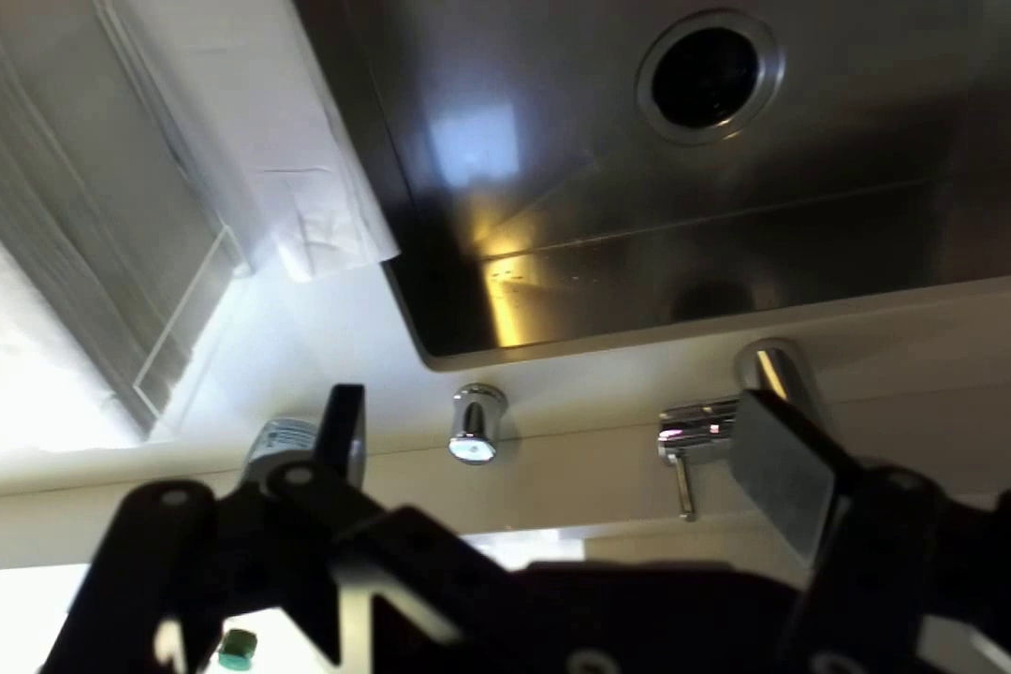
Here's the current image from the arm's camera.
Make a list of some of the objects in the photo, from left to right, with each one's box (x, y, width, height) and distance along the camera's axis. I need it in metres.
- white paper towel: [109, 0, 289, 281]; 0.446 m
- chrome faucet: [448, 383, 59, 81]; 0.604 m
- chrome faucet: [657, 339, 177, 182]; 0.519 m

